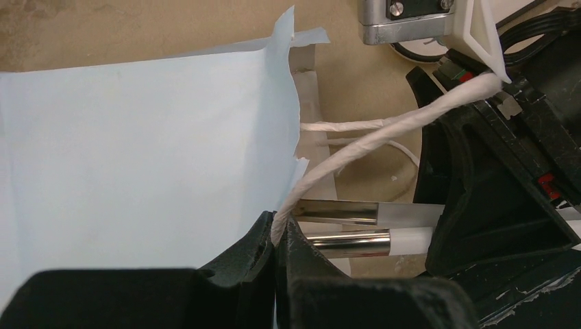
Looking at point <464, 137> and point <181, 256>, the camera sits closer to point <464, 137>.
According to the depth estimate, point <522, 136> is 13.2cm from the camera.
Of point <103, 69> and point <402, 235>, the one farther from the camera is point <103, 69>.
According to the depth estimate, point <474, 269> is 28.7cm from the camera.
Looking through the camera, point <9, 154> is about 25.7cm away.
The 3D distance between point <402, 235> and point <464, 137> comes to 9.0cm.
